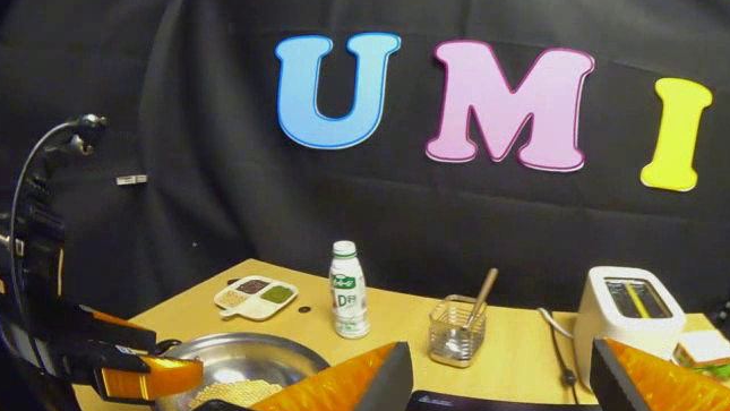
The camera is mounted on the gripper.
the spot at pixel (x=342, y=260) range from camera:
588 mm.
viewer distance to the pot seen at (x=240, y=364):
477 mm.
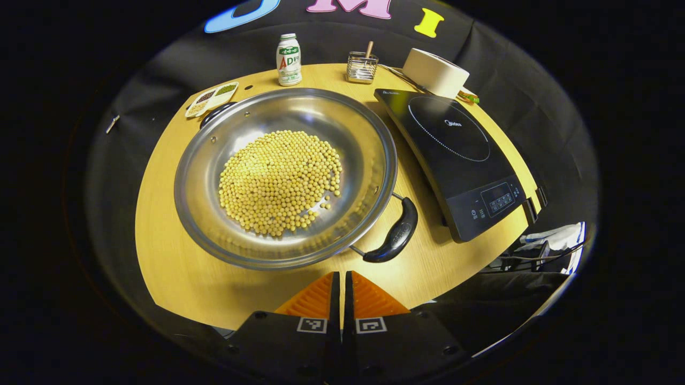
the black induction cooktop seen at (x=455, y=155) range from camera:
231 mm.
viewer distance to the wide steel pot seen at (x=374, y=160):
206 mm.
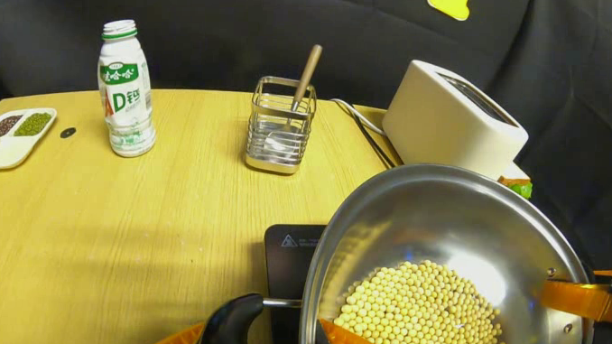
the steel pot seen at (x=452, y=224) range from camera:
237 mm.
viewer distance to the drink bottle seen at (x=125, y=90):
275 mm.
